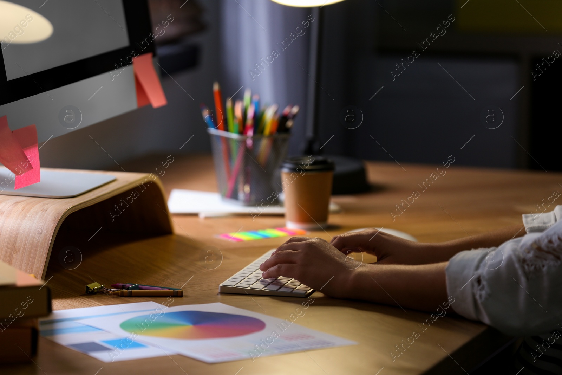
Input: Work out which of the pink sticky note at (31,154) and the mesh pencil holder is closer to the camera.
Output: The pink sticky note
Input: Less than 0.75 metres from the camera: is that where the takeaway coffee cup is? Return a boolean.
Output: False
Input: I'd like to know which is nearer the camera: the colored pencil at (221,126) or the white paper at (213,323).
Output: The white paper
Input: Which is the more distant of the surface at (128,73) and the surface at (252,285)?
Output: The surface at (128,73)
Input: Along the viewing direction, how far away is the surface at (105,79)?
Output: 1.19 metres
Input: Please give distance of the takeaway coffee cup at (307,191) from the colored pencil at (221,126).
Output: 0.22 metres
Input: Need depth of the computer keyboard from the camera.
Output: 1.04 metres
Input: how far away is the surface at (102,226) from the camera in this shot
Output: 1.25 metres
